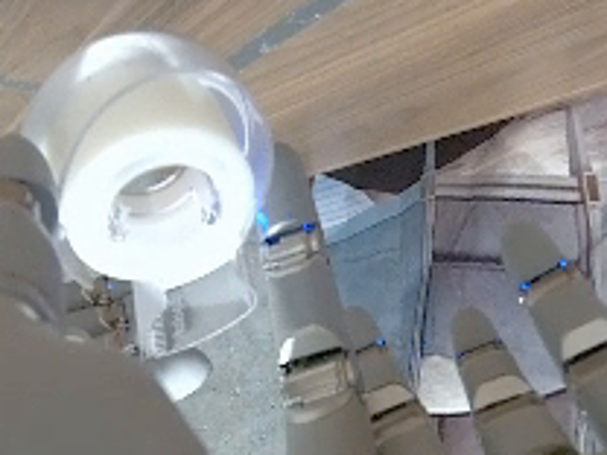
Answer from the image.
* **pixel (351, 86) camera range:** 49.6 cm
* **which nearer pixel (471, 182) vs the tape roll at (161, 188):** The tape roll at (161, 188)
* **sensor-to-pixel (465, 185) distance:** 62.0 cm
* **measured distance the tape roll at (161, 188) to pixel (167, 10):** 25.2 cm
* **camera range to pixel (132, 246):** 14.5 cm
